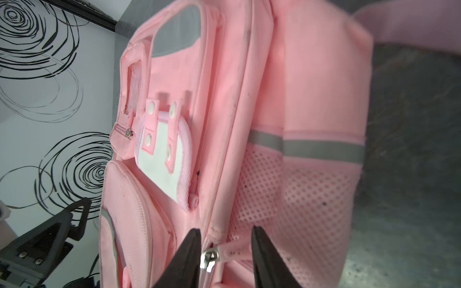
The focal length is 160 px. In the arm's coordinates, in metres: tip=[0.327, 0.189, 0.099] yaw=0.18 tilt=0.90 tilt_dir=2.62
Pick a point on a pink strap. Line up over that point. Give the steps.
Pink strap: at (407, 24)
Spot straight below the gripper: (247, 222)
Offset right in the picture ≈ 0.086 m
Offset up in the picture ≈ 0.122 m
Picture right, in the arm's axes = (cos(yaw), sin(yaw)) = (cos(0.18), sin(0.18)) = (0.984, 0.179)
Picture up, in the arm's axes = (-sin(yaw), cos(yaw)) = (-0.179, 0.984)
Move = offset right × picture right + offset up × picture up = 0.086 × (0.984, 0.179) + 0.122 × (-0.179, 0.984) = (0.063, 0.135) m
Goal = tip + move = (0.327, 0.189) + (0.063, 0.135) = (0.390, 0.324) m
Length of the move = √(0.063² + 0.135²) = 0.149 m
Lined up to begin with (within 0.02 m)? 0.149 ≥ 0.02, so no
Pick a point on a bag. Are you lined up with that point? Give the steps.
Bag: at (237, 136)
Spot straight below the gripper: (247, 222)
Offset right in the picture ≈ 0.002 m
Offset up in the picture ≈ 0.056 m
Picture right, in the arm's axes = (cos(yaw), sin(yaw)) = (cos(0.18), sin(0.18)) = (0.984, 0.179)
Picture up, in the arm's axes = (-sin(yaw), cos(yaw)) = (-0.179, 0.984)
Move = offset right × picture right + offset up × picture up = 0.002 × (0.984, 0.179) + 0.056 × (-0.179, 0.984) = (-0.008, 0.055) m
Goal = tip + move = (0.327, 0.189) + (-0.008, 0.055) = (0.319, 0.244) m
Length of the move = √((-0.008)² + 0.055²) = 0.056 m
Lined up (within 0.02 m)? 0.056 ≥ 0.02, so no
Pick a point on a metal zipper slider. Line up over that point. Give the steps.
Metal zipper slider: at (210, 256)
Spot straight below the gripper: (247, 222)
Offset right in the picture ≈ -0.013 m
Offset up in the picture ≈ -0.017 m
Picture right, in the arm's axes = (cos(yaw), sin(yaw)) = (cos(0.18), sin(0.18)) = (0.984, 0.179)
Picture up, in the arm's axes = (-sin(yaw), cos(yaw)) = (-0.179, 0.984)
Move = offset right × picture right + offset up × picture up = -0.013 × (0.984, 0.179) + (-0.017) × (-0.179, 0.984) = (-0.010, -0.019) m
Goal = tip + move = (0.327, 0.189) + (-0.010, -0.019) = (0.317, 0.170) m
Length of the move = √((-0.010)² + (-0.019)²) = 0.021 m
Lined up to begin with (within 0.02 m)? 0.021 ≥ 0.02, so no
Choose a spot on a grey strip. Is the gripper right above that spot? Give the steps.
Grey strip: at (104, 213)
Spot straight below the gripper: (247, 222)
Offset right in the picture ≈ -0.239 m
Offset up in the picture ≈ -0.040 m (measured parallel to the ground, though from here the point appears above the landing spot)
Picture right, in the arm's axes = (cos(yaw), sin(yaw)) = (cos(0.18), sin(0.18)) = (0.984, 0.179)
Picture up, in the arm's axes = (-sin(yaw), cos(yaw)) = (-0.179, 0.984)
Move = offset right × picture right + offset up × picture up = -0.239 × (0.984, 0.179) + (-0.040) × (-0.179, 0.984) = (-0.228, -0.082) m
Goal = tip + move = (0.327, 0.189) + (-0.228, -0.082) = (0.099, 0.107) m
Length of the move = √((-0.228)² + (-0.082)²) = 0.242 m
Lined up (within 0.02 m)? 0.242 ≥ 0.02, so no
